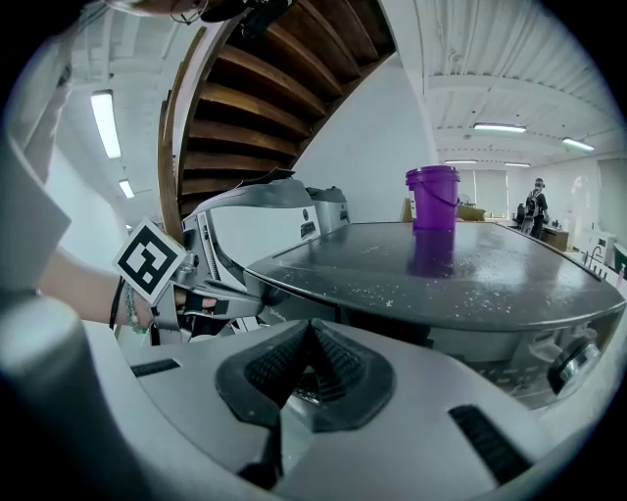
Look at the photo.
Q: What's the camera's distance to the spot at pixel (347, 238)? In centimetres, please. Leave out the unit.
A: 35.7
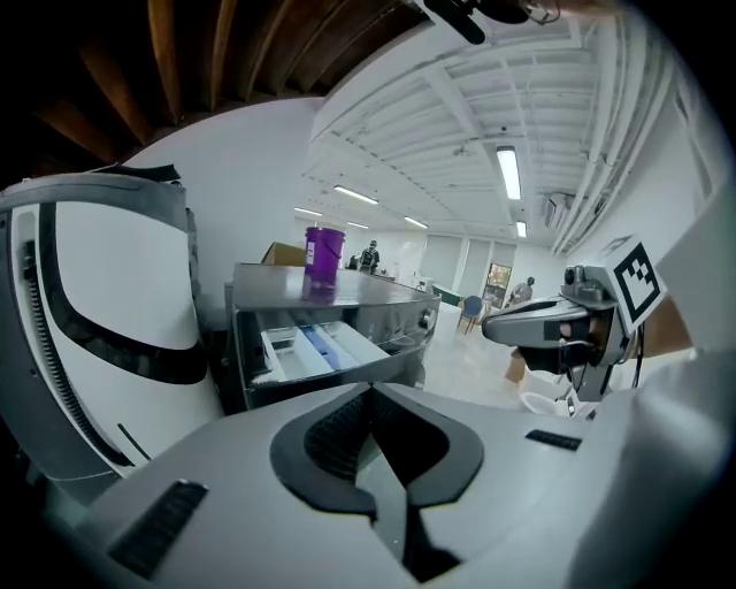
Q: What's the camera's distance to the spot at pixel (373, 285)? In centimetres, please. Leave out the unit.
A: 58.1
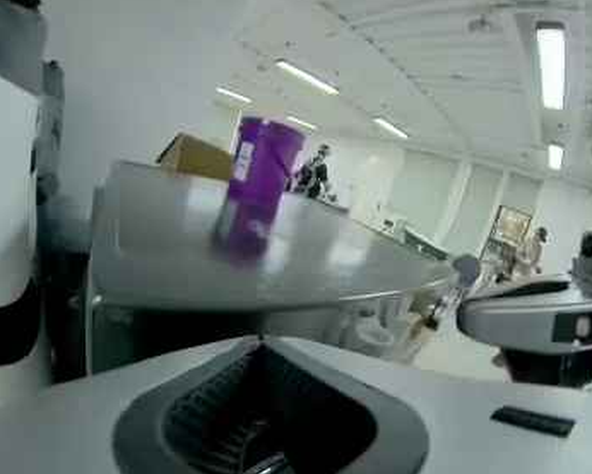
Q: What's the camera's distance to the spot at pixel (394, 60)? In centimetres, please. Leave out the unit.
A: 281.5
